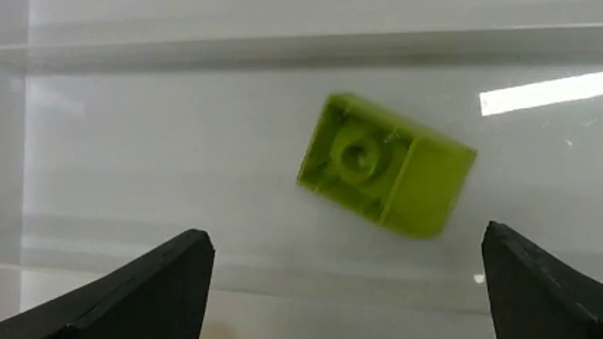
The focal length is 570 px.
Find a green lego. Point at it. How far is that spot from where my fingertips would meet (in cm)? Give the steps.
Where the fingertips would meet: pixel (346, 239), depth: about 14.9 cm
Green lego: pixel (381, 165), depth: about 17.7 cm
Forward = object depth - fingertip depth = 17.7 - 14.9 = 2.8 cm
Right of the fingertips: about 1.0 cm
Down from the fingertips: about -1.9 cm
Total distance = sqrt(forward^2 + right^2 + down^2) = sqrt(2.8^2 + 1.0^2 + (-1.9)^2) = 3.5 cm
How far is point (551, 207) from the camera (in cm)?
18.4
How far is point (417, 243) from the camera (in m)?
0.196
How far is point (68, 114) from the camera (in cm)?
23.5
